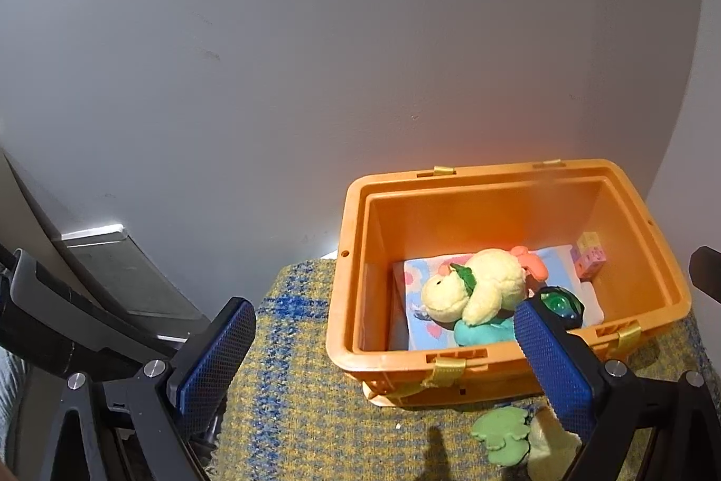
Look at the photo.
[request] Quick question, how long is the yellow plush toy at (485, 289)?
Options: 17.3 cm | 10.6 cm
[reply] 10.6 cm
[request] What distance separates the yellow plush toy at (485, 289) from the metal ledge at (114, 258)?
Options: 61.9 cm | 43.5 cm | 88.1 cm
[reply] 61.9 cm
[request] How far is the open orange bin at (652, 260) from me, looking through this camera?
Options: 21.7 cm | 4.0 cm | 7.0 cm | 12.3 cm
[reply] 21.7 cm
